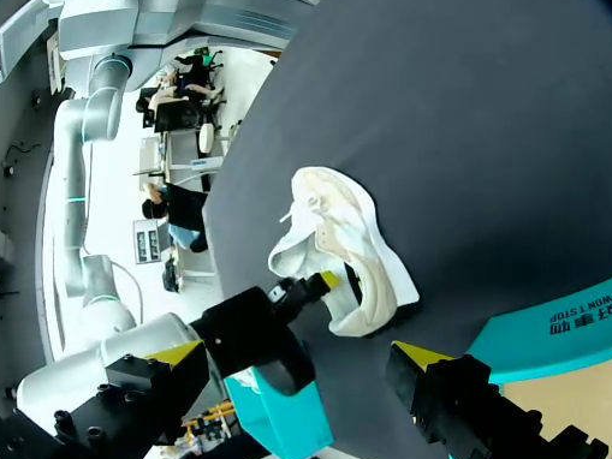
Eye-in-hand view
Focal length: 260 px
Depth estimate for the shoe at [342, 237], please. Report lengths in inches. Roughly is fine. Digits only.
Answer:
12
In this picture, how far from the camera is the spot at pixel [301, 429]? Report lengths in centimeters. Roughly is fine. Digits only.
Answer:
46
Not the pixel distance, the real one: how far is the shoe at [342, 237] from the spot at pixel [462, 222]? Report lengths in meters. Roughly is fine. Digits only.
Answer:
0.15
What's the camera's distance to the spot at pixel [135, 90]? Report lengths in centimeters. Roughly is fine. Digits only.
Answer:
64
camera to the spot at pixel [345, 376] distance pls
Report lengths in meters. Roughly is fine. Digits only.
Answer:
0.44
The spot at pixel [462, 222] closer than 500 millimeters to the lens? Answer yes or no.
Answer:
Yes
